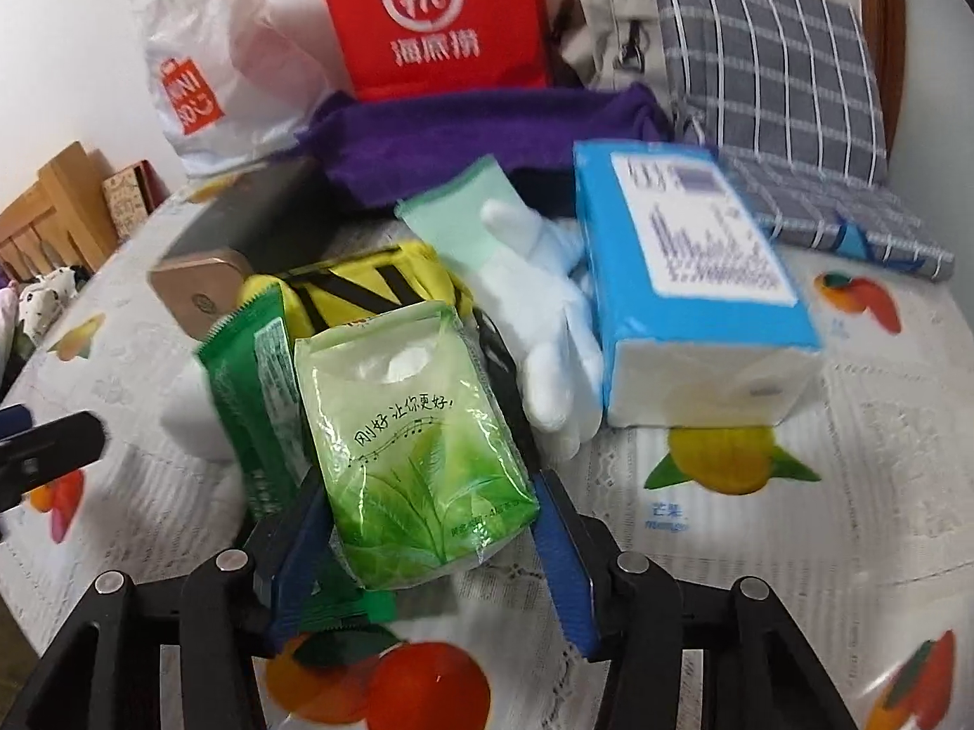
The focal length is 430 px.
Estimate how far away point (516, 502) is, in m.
0.098
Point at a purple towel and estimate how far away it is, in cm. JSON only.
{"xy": [394, 150], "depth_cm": 38.5}
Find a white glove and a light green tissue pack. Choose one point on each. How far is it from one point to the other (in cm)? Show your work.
White glove: at (527, 290), depth ≈ 21.1 cm
Light green tissue pack: at (429, 490), depth ≈ 10.0 cm
Gap across the image ≈ 8.3 cm
Depth gap = 21.1 − 10.0 = 11.1 cm
Straight-line distance = √(gap across the image² + depth gap²) = √(8.3² + 11.1²) = 13.9 cm
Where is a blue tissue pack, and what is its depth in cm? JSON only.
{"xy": [706, 331], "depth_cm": 12.2}
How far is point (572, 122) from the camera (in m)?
0.361
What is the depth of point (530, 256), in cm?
21.7
